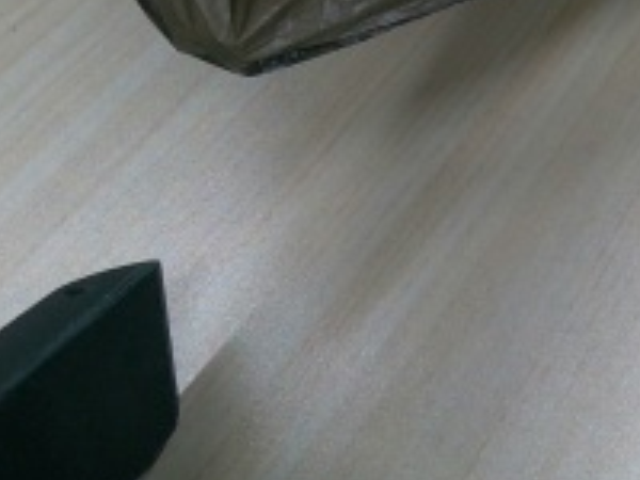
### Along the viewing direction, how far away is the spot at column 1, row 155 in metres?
The spot at column 1, row 155 sits about 0.129 m away.

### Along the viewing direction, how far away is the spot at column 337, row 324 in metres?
The spot at column 337, row 324 sits about 0.105 m away.

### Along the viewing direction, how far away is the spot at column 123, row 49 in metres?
The spot at column 123, row 49 sits about 0.136 m away.

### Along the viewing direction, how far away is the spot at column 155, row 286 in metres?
The spot at column 155, row 286 sits about 0.085 m away.

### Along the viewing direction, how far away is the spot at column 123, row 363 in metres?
The spot at column 123, row 363 sits about 0.078 m away.

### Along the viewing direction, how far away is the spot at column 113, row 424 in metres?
The spot at column 113, row 424 sits about 0.076 m away.

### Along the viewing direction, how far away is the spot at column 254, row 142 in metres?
Looks like 0.122 m.

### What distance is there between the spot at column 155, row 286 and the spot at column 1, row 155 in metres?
~0.059 m

